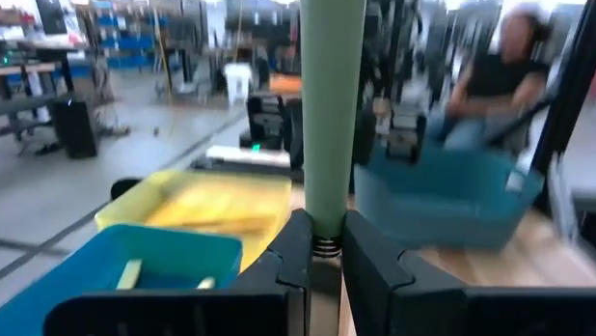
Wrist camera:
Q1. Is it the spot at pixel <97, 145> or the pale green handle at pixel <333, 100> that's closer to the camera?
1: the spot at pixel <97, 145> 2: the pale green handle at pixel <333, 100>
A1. 2

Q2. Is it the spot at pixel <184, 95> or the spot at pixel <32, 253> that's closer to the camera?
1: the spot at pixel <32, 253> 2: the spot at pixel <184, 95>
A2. 1

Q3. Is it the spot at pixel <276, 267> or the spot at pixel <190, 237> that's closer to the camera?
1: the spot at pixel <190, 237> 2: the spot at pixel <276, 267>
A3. 2

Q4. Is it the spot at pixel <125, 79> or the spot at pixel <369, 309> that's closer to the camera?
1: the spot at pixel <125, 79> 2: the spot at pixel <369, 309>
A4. 2

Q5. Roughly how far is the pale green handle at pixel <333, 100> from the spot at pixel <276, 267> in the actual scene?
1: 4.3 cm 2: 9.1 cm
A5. 1

